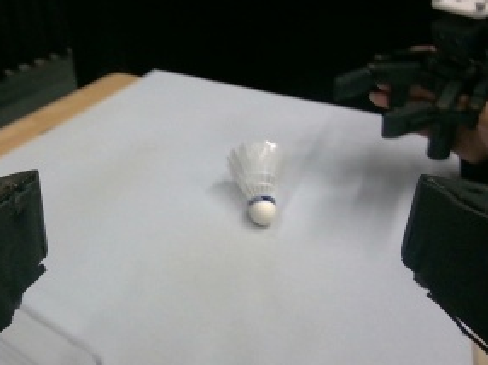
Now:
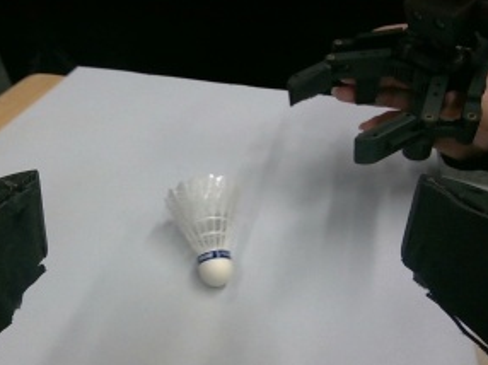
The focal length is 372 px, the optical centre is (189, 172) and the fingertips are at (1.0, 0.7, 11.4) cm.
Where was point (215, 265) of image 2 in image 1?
[263, 207]
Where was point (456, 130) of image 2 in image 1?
[463, 117]
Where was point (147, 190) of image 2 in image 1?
[209, 158]
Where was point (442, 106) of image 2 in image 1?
[455, 102]
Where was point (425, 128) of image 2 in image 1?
[439, 114]
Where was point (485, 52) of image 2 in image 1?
out of view
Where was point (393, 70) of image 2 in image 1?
[420, 78]
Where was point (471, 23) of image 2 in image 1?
[481, 42]
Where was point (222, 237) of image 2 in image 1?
[270, 189]
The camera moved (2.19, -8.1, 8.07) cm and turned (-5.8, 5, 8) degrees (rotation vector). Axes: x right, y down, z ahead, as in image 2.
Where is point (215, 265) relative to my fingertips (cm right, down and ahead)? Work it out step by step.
In image 1: (263, 207)
Lens distortion: small
Without the rotation = (263, 207) rotated by (5.8, -5, -8) degrees = (231, 161)
Parallax in y = 161 - 265 = -104 px
Pixels from centre = 161 - 172 = -11 px
Depth = (focal length · move down - pixels from centre · move ahead) / parallax = (372 · (-8.1) - (-11) · 8.07) / (-104) = (-3013.2 - (-88.77)) / (-104) = -2924.43 / (-104) = 28.1 cm
Right of the camera = (x - centre x) · depth / focal length = (215 - 189) · 28.1 / 372 = 2.0 cm
Down from the camera = (y - centre y) · depth / focal length = (265 - 172) · 28.1 / 372 = 7.0 cm
Offset = (right, down, depth) - fingertips = (2.0, 7.0, 28.1) - (1.0, 0.7, 11.4) = (1.0, 6.3, 16.7) cm
Would closing now pinch that exact spot? no
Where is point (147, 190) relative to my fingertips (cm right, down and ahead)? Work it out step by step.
In image 1: (209, 158)
Lens distortion: small
Without the rotation = (209, 158) rotated by (5.8, -5, -8) degrees = (172, 120)
Parallax in y = 120 - 190 = -70 px
Pixels from centre = 120 - 172 = -52 px
Depth = (focal length · move down - pixels from centre · move ahead) / parallax = (372 · (-8.1) - (-52) · 8.07) / (-70) = (-3013.2 - (-419.64)) / (-70) = -2593.56 / (-70) = 37.1 cm
Right of the camera = (x - centre x) · depth / focal length = (147 - 189) · 37.1 / 372 = -4.2 cm
Down from the camera = (y - centre y) · depth / focal length = (190 - 172) · 37.1 / 372 = 1.8 cm
Offset = (right, down, depth) - fingertips = (-4.2, 1.8, 37.1) - (1.0, 0.7, 11.4) = (-5.2, 1.1, 25.7) cm
Would closing now pinch that exact spot? no
